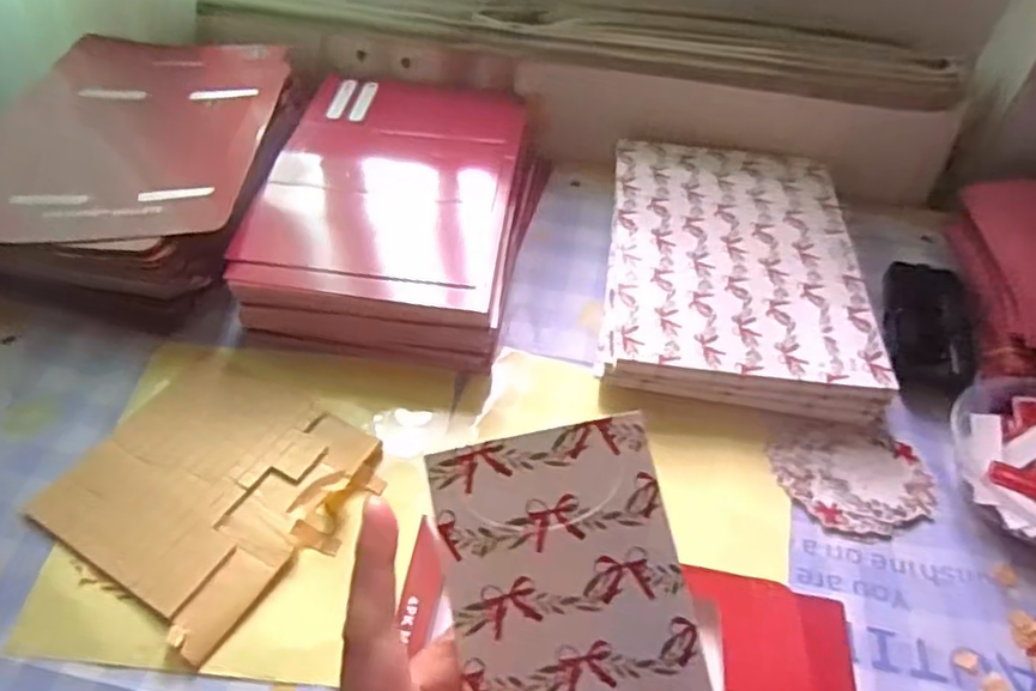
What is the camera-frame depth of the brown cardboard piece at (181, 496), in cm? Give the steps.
Edges: (109, 586), (320, 402)
True span across the line of sight ≈ 17.0 cm
Span in pixels = √((320 − 109)² + (586 − 402)²) = 280 px
Focal length ≈ 760 px
Distance = focal length × true span / span in pixels = 760 × 17.0 / 280 = 46.1 cm
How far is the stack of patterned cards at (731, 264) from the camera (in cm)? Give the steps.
Edges: (598, 365), (892, 365)
True span across the line of sight ≈ 22.4 cm
Span in pixels = 892 − 598 = 294 px
Distance = focal length × true span / span in pixels = 760 × 22.4 / 294 = 57.9 cm
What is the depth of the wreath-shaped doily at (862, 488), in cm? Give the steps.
Edges: (775, 480), (933, 480)
True span across the line of sight ≈ 9.8 cm
Span in pixels = 933 − 775 = 158 px
Distance = focal length × true span / span in pixels = 760 × 9.8 / 158 = 47.1 cm
